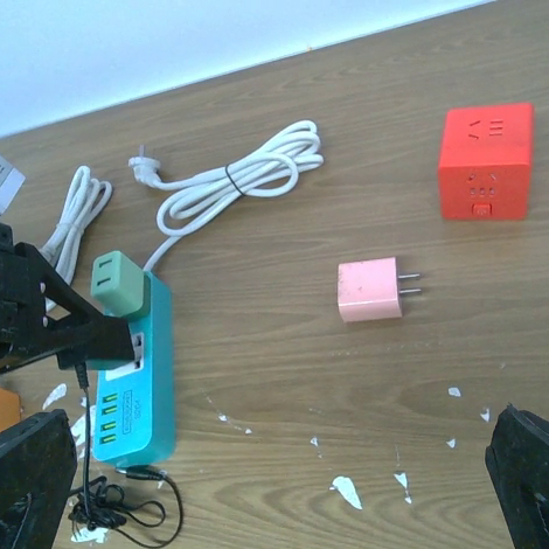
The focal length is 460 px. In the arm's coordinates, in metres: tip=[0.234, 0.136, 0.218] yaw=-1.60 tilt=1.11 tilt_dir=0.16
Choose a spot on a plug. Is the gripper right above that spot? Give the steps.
Plug: at (368, 292)
Where the gripper would land: (412, 540)
Error right in the image ~ -0.002 m
Error up in the image ~ 0.150 m
Image right, in the arm's axes = (cos(yaw), sin(yaw)) = (cos(-1.60), sin(-1.60)) = (-0.029, -1.000)
Image up, in the arm's axes = (-sin(yaw), cos(yaw)) = (1.000, -0.029)
Move = error right * image right + error up * image up = -0.002 * (-0.029, -1.000) + 0.150 * (1.000, -0.029) = (0.150, -0.002) m
Goal = tip + move = (0.234, 0.136) + (0.150, -0.002) = (0.384, 0.134) m
Distance to move = sqrt(0.150**2 + (-0.002)**2) = 0.150 m
Lined up (within 0.02 m)? 0.150 >= 0.02, so no
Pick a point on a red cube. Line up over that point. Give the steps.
Red cube: at (487, 140)
Where the gripper would land: (412, 540)
Error right in the image ~ 0.096 m
Error up in the image ~ 0.231 m
Image right, in the arm's axes = (cos(yaw), sin(yaw)) = (cos(-1.60), sin(-1.60)) = (-0.029, -1.000)
Image up, in the arm's axes = (-sin(yaw), cos(yaw)) = (1.000, -0.029)
Move = error right * image right + error up * image up = 0.096 * (-0.029, -1.000) + 0.231 * (1.000, -0.029) = (0.228, -0.103) m
Goal = tip + move = (0.234, 0.136) + (0.228, -0.103) = (0.462, 0.033) m
Distance to move = sqrt(0.228**2 + (-0.103)**2) = 0.250 m
Already lined up (within 0.02 m)? 0.250 >= 0.02, so no
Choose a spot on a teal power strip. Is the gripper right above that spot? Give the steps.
Teal power strip: at (134, 419)
Where the gripper would land: (412, 540)
Error right in the image ~ -0.176 m
Error up in the image ~ 0.079 m
Image right, in the arm's axes = (cos(yaw), sin(yaw)) = (cos(-1.60), sin(-1.60)) = (-0.029, -1.000)
Image up, in the arm's axes = (-sin(yaw), cos(yaw)) = (1.000, -0.029)
Move = error right * image right + error up * image up = -0.176 * (-0.029, -1.000) + 0.079 * (1.000, -0.029) = (0.084, 0.174) m
Goal = tip + move = (0.234, 0.136) + (0.084, 0.174) = (0.318, 0.310) m
Distance to move = sqrt(0.084**2 + 0.174**2) = 0.193 m
Lined up (within 0.02 m)? 0.193 >= 0.02, so no
